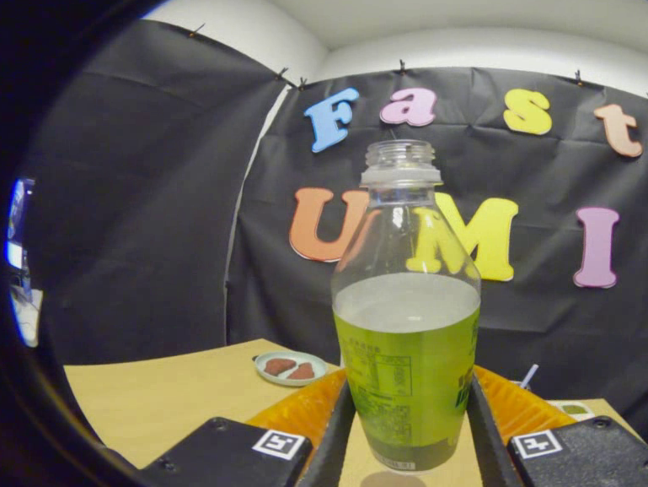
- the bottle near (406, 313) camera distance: 8.6 cm
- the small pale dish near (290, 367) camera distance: 68.6 cm
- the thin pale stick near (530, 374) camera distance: 40.2 cm
